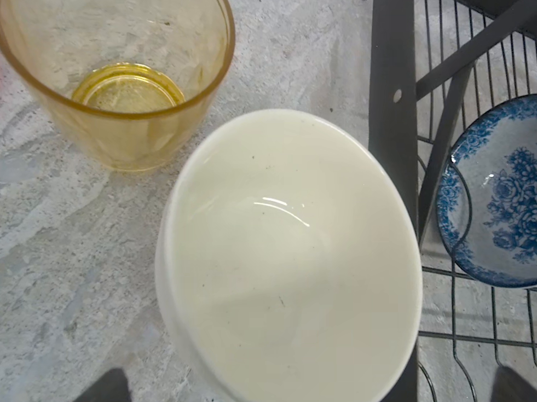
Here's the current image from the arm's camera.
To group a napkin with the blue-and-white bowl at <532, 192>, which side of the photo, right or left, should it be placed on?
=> right
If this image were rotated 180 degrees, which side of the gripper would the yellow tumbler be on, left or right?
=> right
